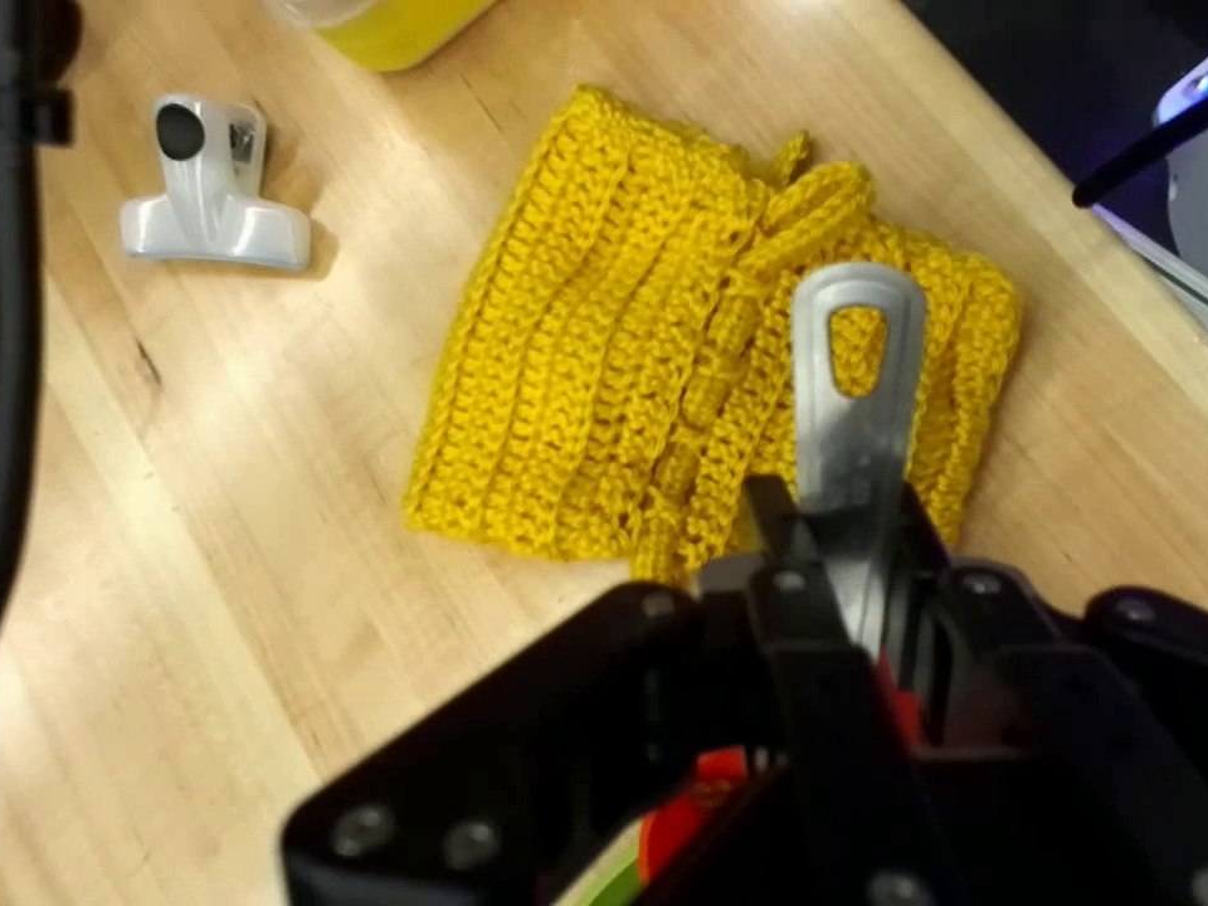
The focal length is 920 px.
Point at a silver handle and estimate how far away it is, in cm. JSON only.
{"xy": [860, 436], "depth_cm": 15.7}
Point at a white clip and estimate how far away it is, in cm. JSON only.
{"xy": [214, 209], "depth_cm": 38.2}
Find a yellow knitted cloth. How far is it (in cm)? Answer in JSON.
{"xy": [607, 366], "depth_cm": 31.2}
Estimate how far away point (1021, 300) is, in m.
0.310
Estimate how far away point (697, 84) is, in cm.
36.6
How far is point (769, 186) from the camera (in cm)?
33.7
